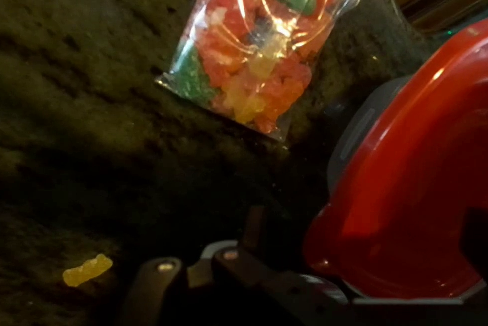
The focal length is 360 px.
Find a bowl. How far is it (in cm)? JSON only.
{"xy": [353, 134], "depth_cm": 26.6}
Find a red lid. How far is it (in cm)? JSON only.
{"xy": [449, 150], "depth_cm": 18.4}
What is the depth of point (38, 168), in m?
0.204
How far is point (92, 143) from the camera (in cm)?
20.8
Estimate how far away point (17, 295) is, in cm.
23.2
